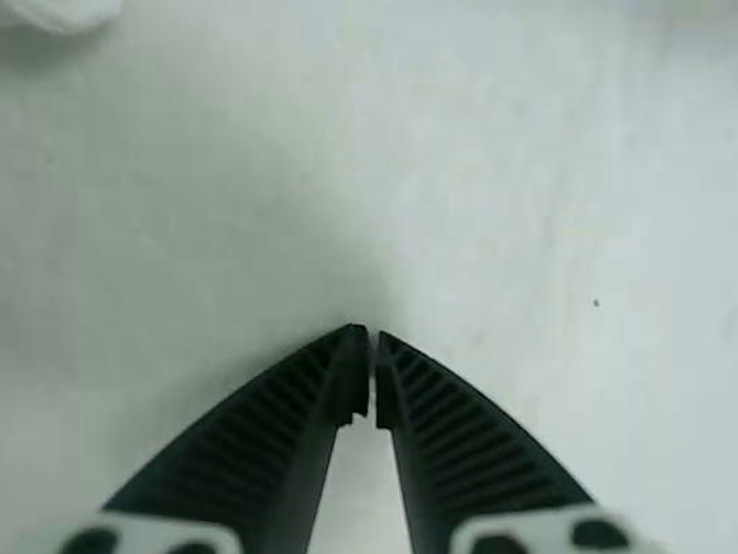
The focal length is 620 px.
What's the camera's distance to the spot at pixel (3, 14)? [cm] 10.5 cm
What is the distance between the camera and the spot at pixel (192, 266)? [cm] 11.7 cm
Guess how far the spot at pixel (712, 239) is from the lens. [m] 0.120 m
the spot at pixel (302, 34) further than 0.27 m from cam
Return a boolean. False
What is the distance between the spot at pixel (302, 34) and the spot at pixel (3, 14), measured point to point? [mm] 49 mm
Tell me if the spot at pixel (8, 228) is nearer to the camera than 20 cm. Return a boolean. True
